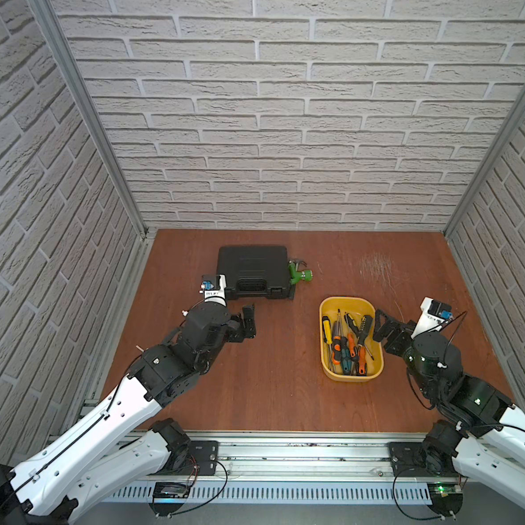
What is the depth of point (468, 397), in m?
0.533
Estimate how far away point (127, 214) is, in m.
1.165
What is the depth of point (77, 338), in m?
0.885
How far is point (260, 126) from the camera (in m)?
0.953
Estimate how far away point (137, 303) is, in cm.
103.3
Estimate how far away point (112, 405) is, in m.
0.459
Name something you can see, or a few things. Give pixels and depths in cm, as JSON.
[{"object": "green plastic nozzle tool", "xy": [296, 276], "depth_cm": 106.6}]
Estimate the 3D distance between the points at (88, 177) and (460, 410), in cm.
105.5
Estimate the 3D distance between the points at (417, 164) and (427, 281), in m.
0.391
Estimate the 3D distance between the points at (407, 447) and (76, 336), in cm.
89.9
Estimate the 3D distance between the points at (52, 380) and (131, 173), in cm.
65.8
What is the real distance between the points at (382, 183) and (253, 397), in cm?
80.2
